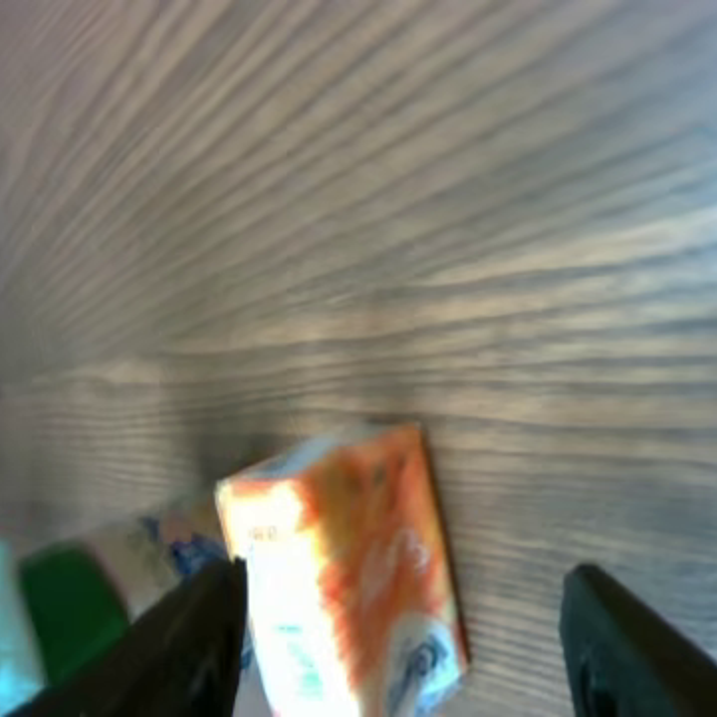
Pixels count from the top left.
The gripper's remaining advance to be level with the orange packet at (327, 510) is 45 mm.
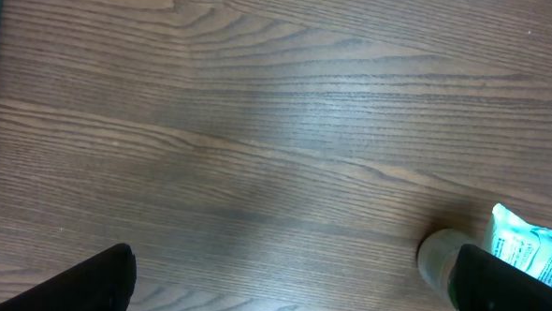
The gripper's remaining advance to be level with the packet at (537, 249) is 174 mm.
